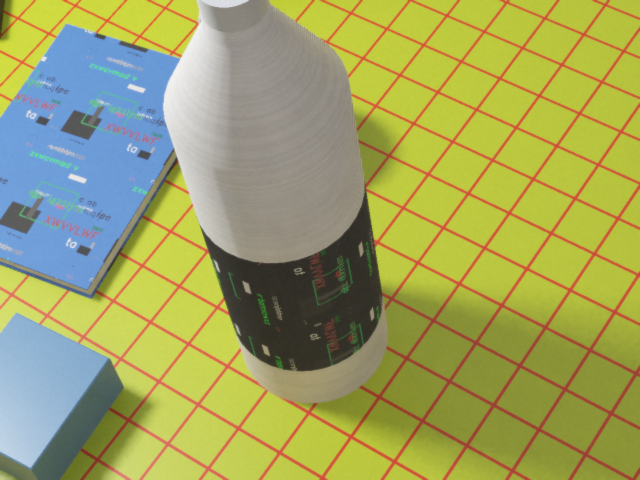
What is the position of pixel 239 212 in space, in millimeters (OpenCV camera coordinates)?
(-38, -13, 701)

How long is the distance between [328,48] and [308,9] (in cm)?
34.3

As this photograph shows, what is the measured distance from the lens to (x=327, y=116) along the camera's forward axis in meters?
0.674

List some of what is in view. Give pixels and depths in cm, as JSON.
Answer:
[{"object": "bottle", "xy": [280, 197], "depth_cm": 68.9}]

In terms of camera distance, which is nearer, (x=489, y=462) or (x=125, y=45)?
(x=489, y=462)

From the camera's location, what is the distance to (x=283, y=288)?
2.480ft

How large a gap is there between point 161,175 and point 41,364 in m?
0.164

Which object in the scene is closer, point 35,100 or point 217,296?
point 217,296

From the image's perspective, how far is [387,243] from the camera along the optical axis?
918 millimetres

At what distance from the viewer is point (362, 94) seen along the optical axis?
0.984 meters

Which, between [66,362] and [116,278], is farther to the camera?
[116,278]

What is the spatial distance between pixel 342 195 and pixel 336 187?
0.010 metres

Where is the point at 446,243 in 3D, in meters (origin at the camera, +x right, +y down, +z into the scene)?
(0.078, 0.002, 0.914)

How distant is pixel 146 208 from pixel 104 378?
13.9 centimetres

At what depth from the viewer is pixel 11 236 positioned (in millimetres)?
939

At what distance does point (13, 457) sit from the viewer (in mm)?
826

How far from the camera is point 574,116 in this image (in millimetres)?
954

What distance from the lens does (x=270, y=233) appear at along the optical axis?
0.713 meters
